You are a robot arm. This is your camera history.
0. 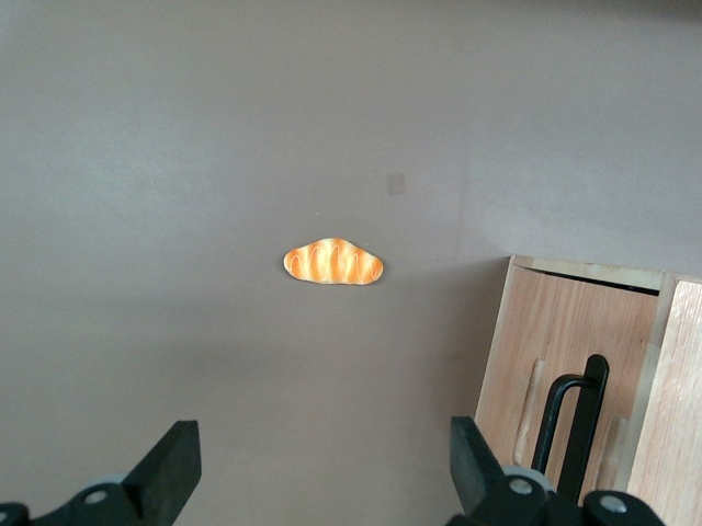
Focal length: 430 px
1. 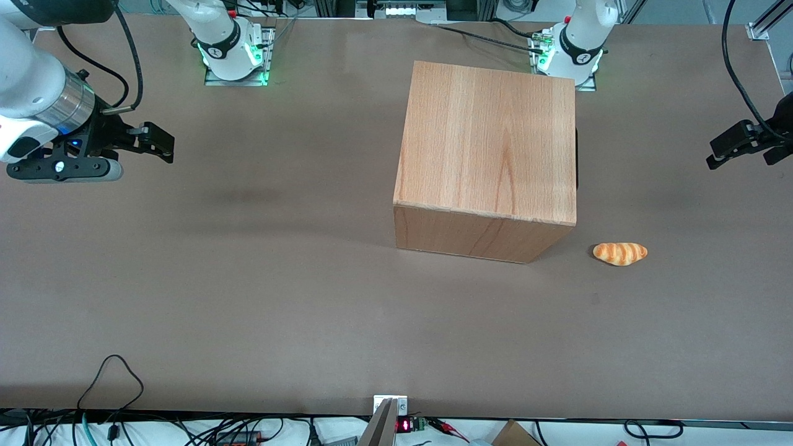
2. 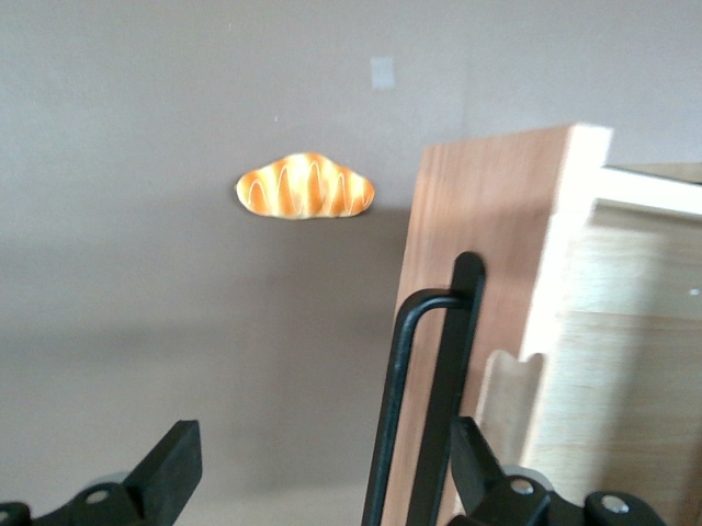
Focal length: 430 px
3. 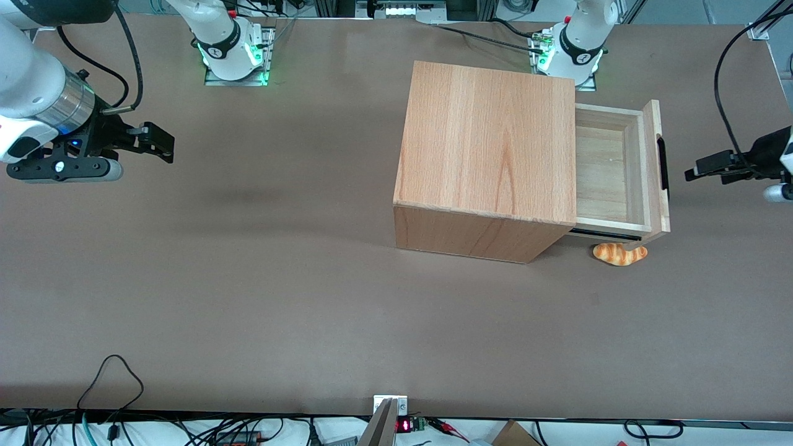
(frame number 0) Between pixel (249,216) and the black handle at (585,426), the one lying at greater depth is pixel (249,216).
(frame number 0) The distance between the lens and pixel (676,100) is 0.582m.
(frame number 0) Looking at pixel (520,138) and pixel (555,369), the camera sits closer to pixel (555,369).
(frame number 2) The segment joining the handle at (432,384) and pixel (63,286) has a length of 0.368m.
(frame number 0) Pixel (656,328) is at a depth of 0.287m.
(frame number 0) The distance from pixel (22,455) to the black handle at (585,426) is 0.756m.
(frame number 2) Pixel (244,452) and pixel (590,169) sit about 0.457m from each other.
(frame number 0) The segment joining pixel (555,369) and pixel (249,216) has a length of 0.430m.
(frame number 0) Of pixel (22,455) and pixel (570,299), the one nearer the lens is pixel (570,299).
